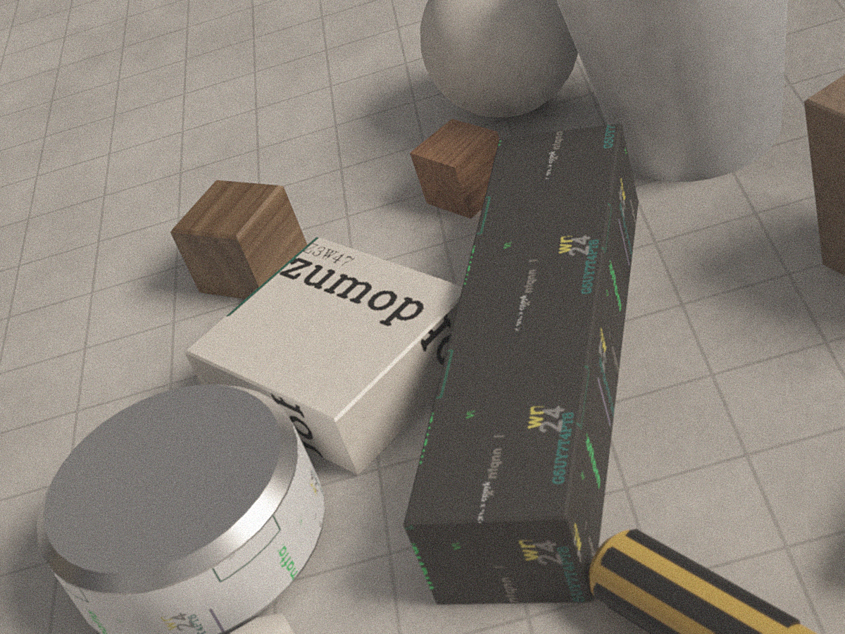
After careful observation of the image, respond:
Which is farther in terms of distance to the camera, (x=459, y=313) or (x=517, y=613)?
(x=459, y=313)

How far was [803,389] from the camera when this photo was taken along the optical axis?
426 mm

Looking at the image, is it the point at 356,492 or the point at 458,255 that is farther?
the point at 458,255

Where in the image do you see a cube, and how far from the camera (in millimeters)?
(238,237), 517 millimeters

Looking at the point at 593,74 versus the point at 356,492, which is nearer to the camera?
the point at 356,492

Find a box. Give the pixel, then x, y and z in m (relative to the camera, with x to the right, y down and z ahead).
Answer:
[336, 348], at (-0.029, 0.010, 0.461)

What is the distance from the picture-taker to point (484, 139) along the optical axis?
1.759ft

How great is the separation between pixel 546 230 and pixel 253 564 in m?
0.147

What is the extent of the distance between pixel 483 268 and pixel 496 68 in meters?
0.126

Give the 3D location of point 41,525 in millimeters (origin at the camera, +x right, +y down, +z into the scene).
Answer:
(-116, 64, 423)

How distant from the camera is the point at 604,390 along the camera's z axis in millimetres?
427

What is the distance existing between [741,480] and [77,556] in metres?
0.196

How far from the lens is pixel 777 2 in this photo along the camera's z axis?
48.1 centimetres

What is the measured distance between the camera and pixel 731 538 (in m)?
0.391

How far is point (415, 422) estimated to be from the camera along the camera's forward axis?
1.518 ft

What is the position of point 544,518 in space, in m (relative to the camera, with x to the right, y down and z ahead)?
(0.032, 0.053, 0.366)

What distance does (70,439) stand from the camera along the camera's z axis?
1.659 ft

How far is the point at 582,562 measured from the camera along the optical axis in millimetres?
378

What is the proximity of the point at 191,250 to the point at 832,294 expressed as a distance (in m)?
0.239
